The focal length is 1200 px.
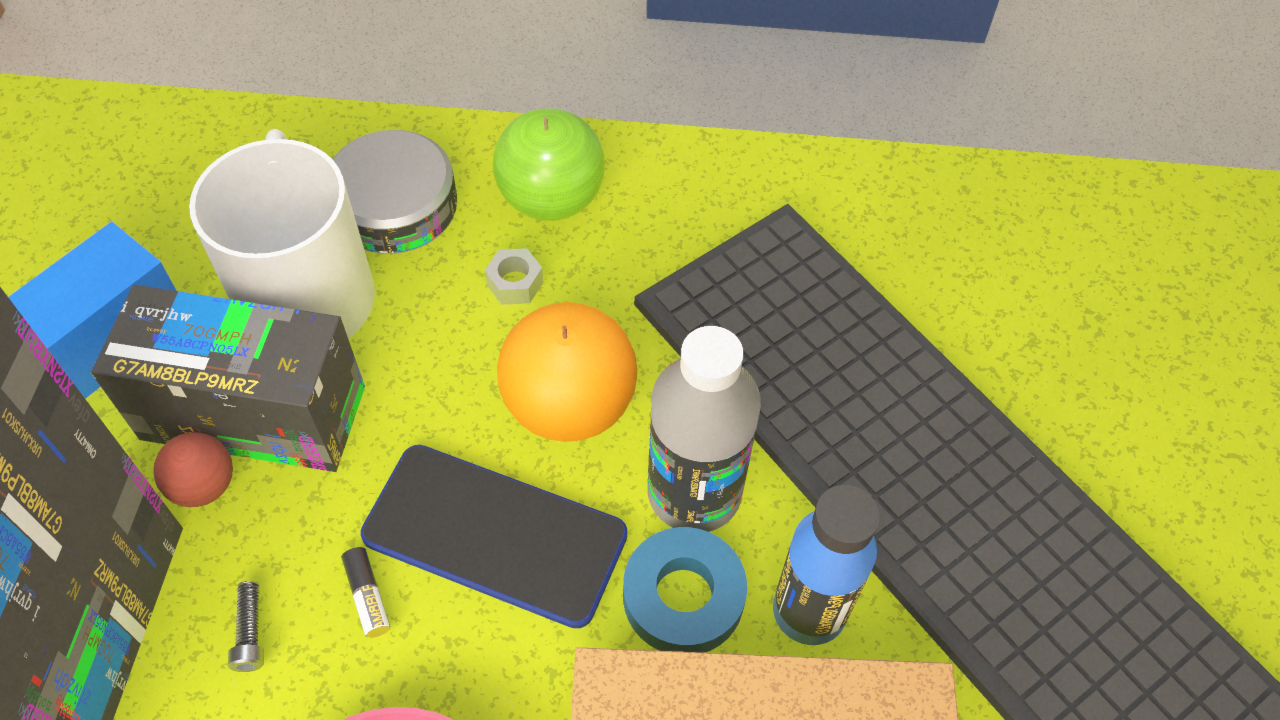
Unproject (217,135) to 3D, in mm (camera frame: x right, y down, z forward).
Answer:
(-301, -160, 855)

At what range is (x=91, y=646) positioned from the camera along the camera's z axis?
604 millimetres

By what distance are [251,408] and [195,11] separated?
162.5 cm

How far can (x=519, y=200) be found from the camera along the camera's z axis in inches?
30.79

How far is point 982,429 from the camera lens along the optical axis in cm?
72.1

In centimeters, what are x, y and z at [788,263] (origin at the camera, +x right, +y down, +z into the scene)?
(9.7, -6.3, 78.3)

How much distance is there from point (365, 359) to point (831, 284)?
30.1 cm

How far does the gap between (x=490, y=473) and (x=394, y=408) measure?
0.080 metres

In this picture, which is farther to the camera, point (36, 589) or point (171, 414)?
point (171, 414)

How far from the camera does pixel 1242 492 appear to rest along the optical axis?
0.721 m

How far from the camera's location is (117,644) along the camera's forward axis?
2.075 ft

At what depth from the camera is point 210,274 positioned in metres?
0.792

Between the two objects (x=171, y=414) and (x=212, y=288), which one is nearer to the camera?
(x=171, y=414)

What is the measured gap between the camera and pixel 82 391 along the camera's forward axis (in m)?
0.735

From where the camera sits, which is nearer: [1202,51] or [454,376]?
[454,376]

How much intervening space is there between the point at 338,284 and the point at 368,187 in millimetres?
93

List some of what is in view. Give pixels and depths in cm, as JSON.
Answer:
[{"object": "battery", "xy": [365, 592], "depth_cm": 66.4}, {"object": "nut", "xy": [514, 264], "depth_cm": 79.0}]

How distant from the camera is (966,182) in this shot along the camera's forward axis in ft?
2.768
